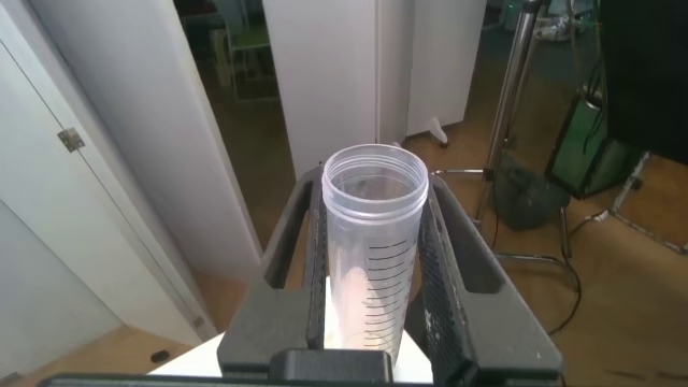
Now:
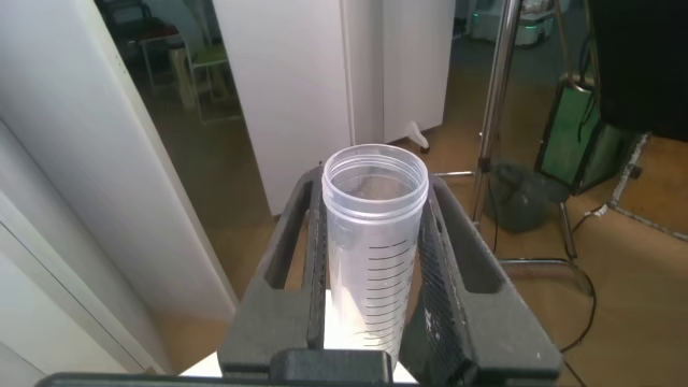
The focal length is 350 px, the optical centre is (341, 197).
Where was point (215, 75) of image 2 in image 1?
[251, 57]
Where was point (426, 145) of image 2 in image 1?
[445, 140]
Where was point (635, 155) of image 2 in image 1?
[638, 168]
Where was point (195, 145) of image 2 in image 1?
[231, 124]
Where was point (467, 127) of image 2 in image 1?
[487, 124]
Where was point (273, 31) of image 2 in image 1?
[315, 38]
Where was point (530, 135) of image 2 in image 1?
[547, 137]
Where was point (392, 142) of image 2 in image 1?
[413, 136]
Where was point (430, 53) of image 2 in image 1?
[457, 54]
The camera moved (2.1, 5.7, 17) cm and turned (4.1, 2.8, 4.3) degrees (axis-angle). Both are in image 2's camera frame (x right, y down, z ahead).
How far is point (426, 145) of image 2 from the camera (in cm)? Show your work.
Same point in image 1: (445, 140)
Lens distortion: small
Corrected for the turn = (445, 140) rotated by (-4.1, -2.8, -4.3) degrees = (422, 159)
Parallax in y = 159 - 145 = 14 px
Pixels from centre = 159 - 197 = -38 px
Depth = (focal length * move down - pixels from centre * move ahead) / parallax = (350 * 5.7 - (-38) * 17) / 14 = (1995 - (-646)) / 14 = 2641 / 14 = 188.6 cm
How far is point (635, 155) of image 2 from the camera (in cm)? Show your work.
Same point in image 1: (638, 168)
Lens distortion: small
Corrected for the turn = (638, 168) rotated by (-4.1, -2.8, -4.3) degrees = (606, 173)
Parallax in x = 606 - 635 = -29 px
Pixels from centre = 606 - 341 = 265 px
Depth = (focal length * move right - pixels from centre * move ahead) / parallax = (350 * 2.1 - 265 * 17) / (-29) = (735 - 4505) / (-29) = -3770 / (-29) = 130.0 cm
